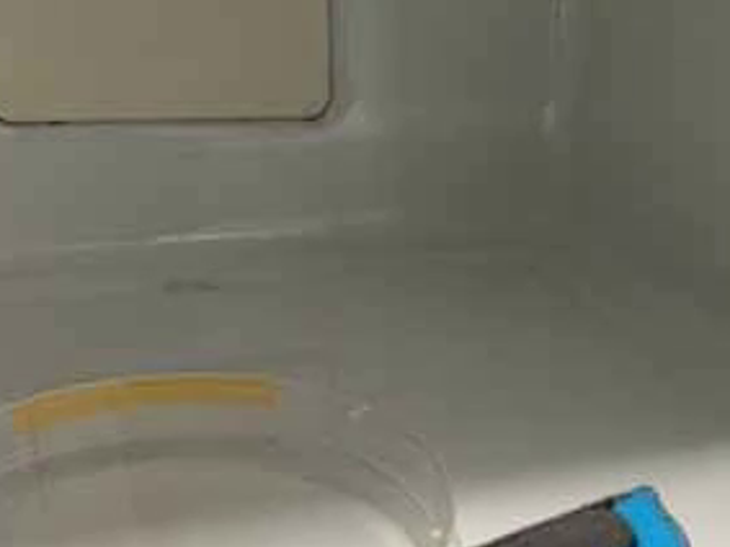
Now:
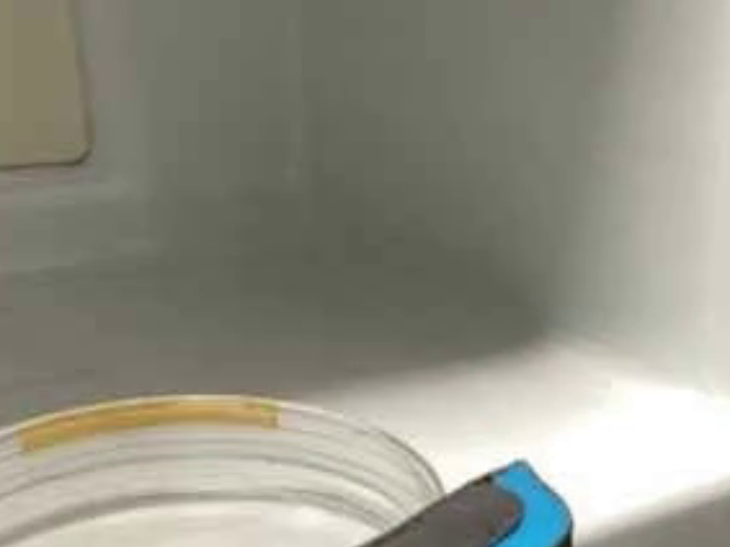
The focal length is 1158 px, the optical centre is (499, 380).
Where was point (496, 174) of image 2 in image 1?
out of view
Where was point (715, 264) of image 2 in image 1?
out of view
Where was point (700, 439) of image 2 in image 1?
out of view
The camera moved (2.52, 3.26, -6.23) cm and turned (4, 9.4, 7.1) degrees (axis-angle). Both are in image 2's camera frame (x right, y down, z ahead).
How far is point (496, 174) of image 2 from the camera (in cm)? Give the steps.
Same point in image 1: out of view, so can't triangulate
Depth by eye ~ 35.7 cm
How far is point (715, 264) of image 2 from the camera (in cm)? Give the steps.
Same point in image 1: out of view, so can't triangulate
Depth by eye ~ 28.3 cm
